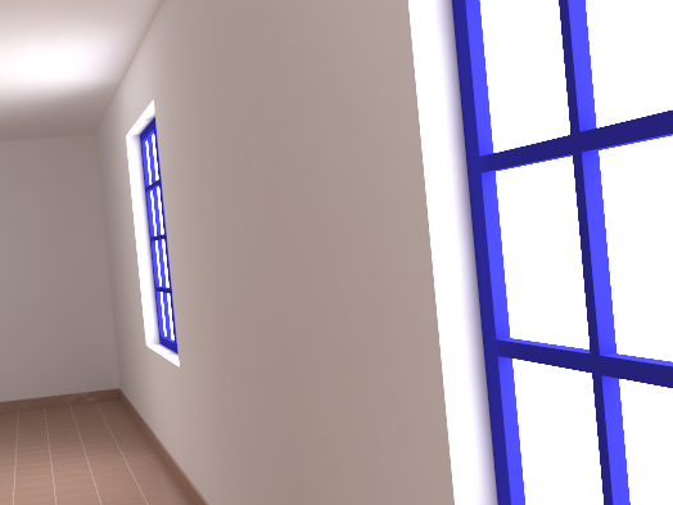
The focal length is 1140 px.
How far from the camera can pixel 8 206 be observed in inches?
406

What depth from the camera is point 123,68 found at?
7.06 m

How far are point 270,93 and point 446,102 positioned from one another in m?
1.23

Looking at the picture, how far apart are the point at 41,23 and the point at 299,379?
9.67 feet

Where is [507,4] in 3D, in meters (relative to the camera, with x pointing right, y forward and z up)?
(0.32, 2.21, 0.47)

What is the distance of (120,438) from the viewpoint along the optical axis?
821cm

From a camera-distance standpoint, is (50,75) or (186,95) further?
(50,75)

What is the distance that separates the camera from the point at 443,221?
2.17 m

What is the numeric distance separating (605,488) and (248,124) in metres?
2.15

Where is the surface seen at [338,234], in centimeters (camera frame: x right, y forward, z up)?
(0, 277, 4)

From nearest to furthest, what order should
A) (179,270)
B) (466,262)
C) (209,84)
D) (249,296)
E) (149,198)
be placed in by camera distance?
(466,262)
(249,296)
(209,84)
(179,270)
(149,198)

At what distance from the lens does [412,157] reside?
2.21 metres

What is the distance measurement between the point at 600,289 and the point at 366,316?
91 cm

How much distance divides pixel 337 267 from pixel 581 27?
117 cm

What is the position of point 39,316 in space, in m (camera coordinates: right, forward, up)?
(-2.76, 10.36, -0.60)

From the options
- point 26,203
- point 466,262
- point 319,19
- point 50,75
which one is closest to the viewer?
point 466,262

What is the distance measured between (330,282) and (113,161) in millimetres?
6212

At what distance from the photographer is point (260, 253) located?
3.69 meters

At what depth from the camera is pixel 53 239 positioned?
10.4 metres

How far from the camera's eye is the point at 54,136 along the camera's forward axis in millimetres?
10373

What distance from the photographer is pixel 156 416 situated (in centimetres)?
748

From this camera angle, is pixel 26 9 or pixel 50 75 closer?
pixel 26 9

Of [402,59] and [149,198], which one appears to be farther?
[149,198]
